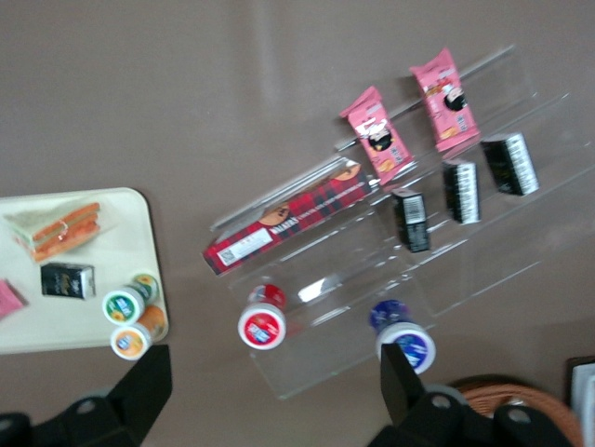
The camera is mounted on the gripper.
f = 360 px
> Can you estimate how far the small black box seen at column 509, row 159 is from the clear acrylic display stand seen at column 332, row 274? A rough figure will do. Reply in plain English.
Around 31 centimeters.
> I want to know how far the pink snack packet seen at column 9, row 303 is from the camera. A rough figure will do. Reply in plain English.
Somewhere near 59 centimeters.
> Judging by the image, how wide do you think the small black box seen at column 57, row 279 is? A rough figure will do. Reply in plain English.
I'd put it at 5 centimeters.
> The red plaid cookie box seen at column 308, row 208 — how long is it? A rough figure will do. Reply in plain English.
Around 24 centimeters, longest side.
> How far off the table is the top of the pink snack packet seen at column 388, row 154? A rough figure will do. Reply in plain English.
It reaches 6 centimeters.
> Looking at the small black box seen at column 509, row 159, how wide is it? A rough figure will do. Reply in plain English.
Close to 5 centimeters.
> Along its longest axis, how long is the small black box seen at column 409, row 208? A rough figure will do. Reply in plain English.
8 centimeters, roughly.
